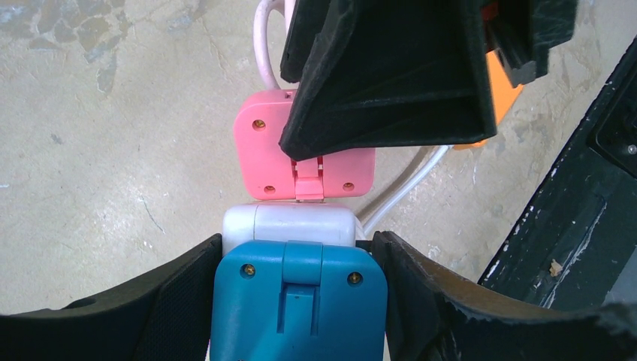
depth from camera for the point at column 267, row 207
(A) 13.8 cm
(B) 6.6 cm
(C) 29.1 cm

A

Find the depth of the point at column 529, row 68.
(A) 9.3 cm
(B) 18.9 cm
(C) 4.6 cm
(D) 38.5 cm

A

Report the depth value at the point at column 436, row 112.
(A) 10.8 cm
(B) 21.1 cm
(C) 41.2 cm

A

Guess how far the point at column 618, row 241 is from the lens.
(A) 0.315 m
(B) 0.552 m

A

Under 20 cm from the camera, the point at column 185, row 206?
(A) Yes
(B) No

B

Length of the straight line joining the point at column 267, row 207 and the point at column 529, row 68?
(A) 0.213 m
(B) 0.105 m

B

